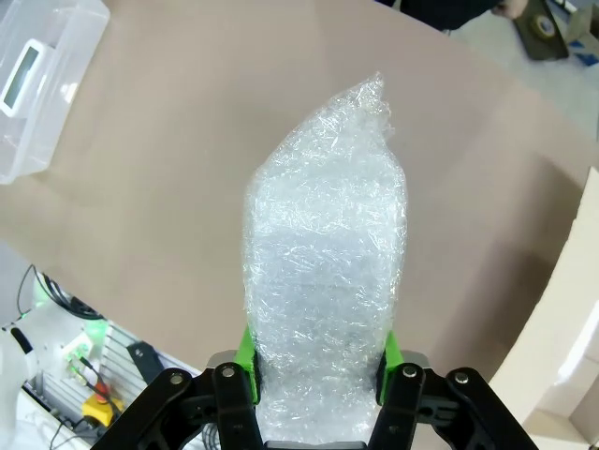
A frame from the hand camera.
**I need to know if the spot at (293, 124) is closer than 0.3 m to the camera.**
no

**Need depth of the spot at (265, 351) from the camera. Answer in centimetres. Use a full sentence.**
Measured from the camera, the spot at (265, 351) is 13.3 cm away.

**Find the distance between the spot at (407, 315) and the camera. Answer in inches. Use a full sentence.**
Relative to the camera, the spot at (407, 315) sits at a depth of 17.5 in.

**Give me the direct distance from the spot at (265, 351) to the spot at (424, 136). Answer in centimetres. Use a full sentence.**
The spot at (265, 351) and the spot at (424, 136) are 36.9 cm apart.

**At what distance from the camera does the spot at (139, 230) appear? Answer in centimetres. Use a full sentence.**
From where the picture was taken, the spot at (139, 230) is about 45.6 cm away.

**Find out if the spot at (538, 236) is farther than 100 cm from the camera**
no

